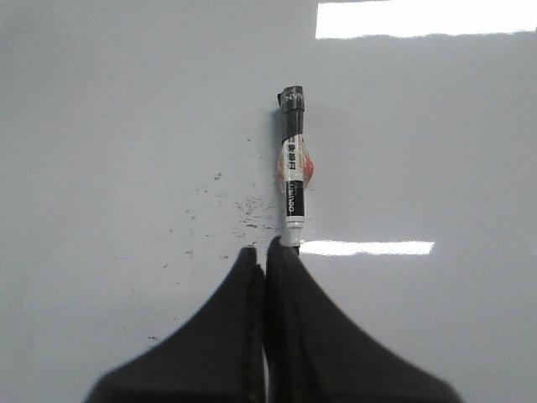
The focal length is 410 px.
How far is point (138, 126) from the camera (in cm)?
35.7
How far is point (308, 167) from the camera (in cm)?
33.5
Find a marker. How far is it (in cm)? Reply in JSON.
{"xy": [295, 165], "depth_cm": 32.3}
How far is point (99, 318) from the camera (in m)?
0.323
